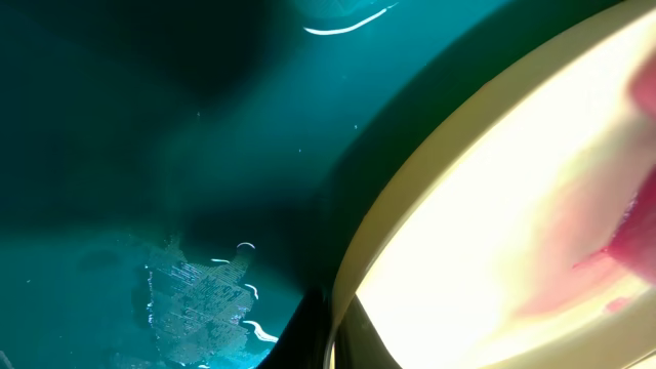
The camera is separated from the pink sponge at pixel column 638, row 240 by 12 cm.
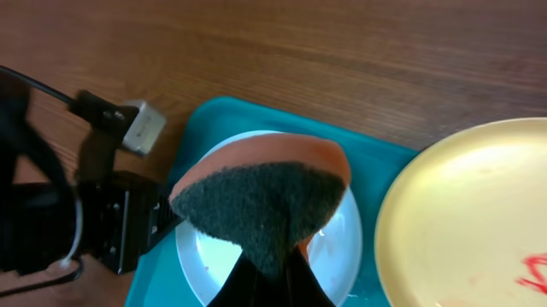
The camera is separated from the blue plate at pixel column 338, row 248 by 24 cm.
